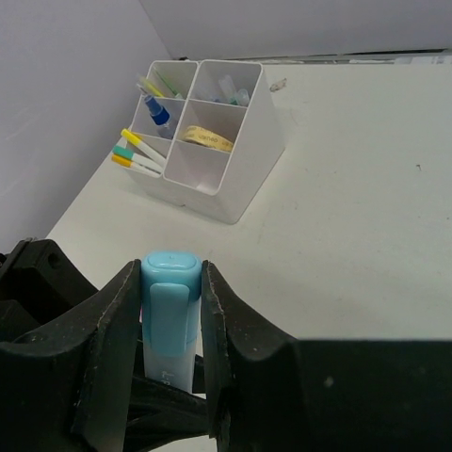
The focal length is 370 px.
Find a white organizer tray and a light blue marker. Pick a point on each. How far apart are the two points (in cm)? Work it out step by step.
White organizer tray: at (209, 181), depth ≈ 51.2 cm
Light blue marker: at (171, 273), depth ≈ 13.3 cm
Offset across the image ≈ 9.2 cm
Depth offset = 51.2 - 13.3 = 37.9 cm
Straight-line distance = sqrt(offset across the image^2 + depth offset^2) = sqrt(9.2^2 + 37.9^2) = 39.0 cm
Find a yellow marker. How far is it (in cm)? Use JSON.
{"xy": [127, 134], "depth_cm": 52.8}
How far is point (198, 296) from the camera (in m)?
0.140
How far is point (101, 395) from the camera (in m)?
0.073
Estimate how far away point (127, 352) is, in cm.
10.2
